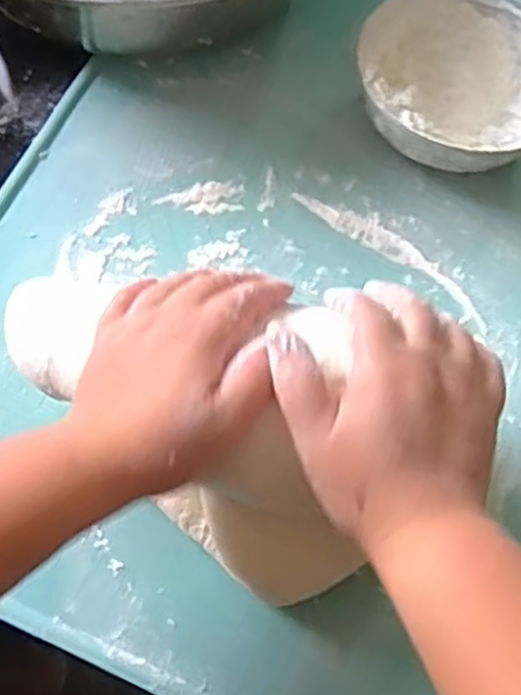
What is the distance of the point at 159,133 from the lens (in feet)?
1.807

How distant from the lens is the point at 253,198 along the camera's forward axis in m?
0.532

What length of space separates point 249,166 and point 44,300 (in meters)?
0.185

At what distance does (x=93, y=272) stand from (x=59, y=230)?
0.041 meters

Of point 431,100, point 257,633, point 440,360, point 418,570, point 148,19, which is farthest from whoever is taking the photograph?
point 431,100

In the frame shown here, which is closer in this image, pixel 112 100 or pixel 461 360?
pixel 461 360

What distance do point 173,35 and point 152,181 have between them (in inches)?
3.97

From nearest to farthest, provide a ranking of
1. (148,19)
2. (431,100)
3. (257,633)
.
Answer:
(257,633), (148,19), (431,100)

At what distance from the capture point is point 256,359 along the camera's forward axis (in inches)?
13.50

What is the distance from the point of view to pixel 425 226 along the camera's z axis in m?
0.532

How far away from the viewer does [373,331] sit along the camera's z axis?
0.349 metres

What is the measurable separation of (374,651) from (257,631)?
6.2 centimetres

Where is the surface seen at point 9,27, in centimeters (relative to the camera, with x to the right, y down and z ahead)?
(-21.3, -27.1, 63.0)

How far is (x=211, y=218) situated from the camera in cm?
52.5

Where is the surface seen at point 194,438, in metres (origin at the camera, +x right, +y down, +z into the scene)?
(-0.028, 0.038, 0.321)

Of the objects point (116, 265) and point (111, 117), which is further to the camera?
point (111, 117)

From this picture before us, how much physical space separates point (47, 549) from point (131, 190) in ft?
0.948

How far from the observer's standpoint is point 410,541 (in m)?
0.310

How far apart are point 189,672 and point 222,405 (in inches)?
6.58

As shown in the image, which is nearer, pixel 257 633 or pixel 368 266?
pixel 257 633

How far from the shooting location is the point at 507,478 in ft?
1.508

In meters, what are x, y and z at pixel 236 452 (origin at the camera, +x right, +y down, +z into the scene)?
(-0.011, 0.046, 0.344)

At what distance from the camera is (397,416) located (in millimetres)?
326
